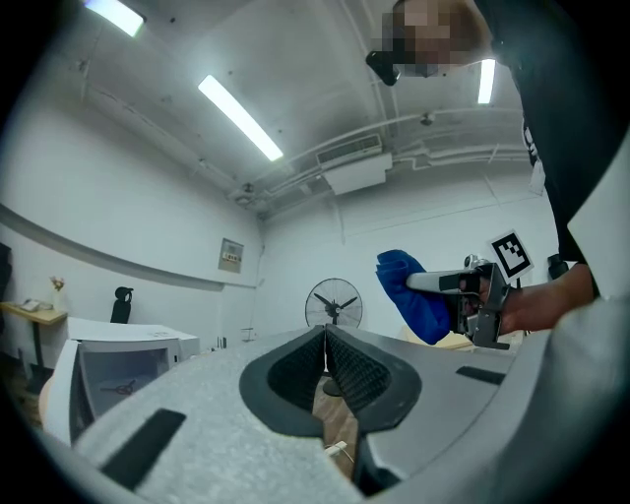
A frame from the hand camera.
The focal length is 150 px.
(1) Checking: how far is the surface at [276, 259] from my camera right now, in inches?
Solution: Looks like 108.9 inches.
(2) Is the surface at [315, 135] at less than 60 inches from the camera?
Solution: No
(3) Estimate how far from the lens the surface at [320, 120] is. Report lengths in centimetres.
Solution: Close to 168.6 centimetres.
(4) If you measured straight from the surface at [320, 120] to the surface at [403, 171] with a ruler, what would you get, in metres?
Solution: Somewhere around 1.593 metres.
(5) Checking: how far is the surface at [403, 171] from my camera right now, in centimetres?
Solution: That's 220.6 centimetres.
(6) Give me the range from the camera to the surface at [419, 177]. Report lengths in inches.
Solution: Approximately 80.9 inches.
